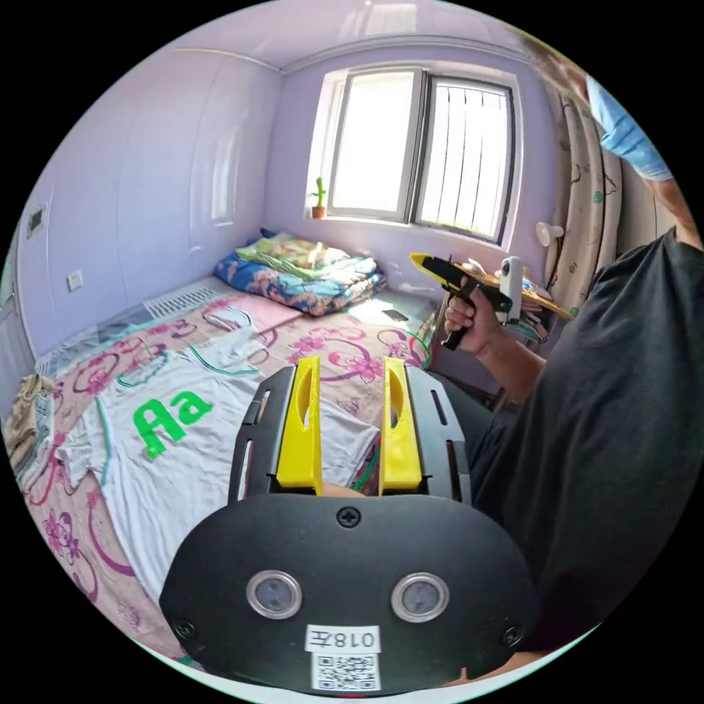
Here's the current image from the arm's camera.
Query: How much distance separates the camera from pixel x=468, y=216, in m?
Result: approx. 1.540 m
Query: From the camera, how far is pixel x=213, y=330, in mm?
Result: approx. 975 mm
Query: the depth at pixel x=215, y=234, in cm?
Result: approx. 170.6 cm
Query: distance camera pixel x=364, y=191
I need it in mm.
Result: approx. 1650 mm
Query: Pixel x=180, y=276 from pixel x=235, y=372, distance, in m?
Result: approx. 1.792 m
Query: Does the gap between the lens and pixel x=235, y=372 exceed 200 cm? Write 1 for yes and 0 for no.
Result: 0
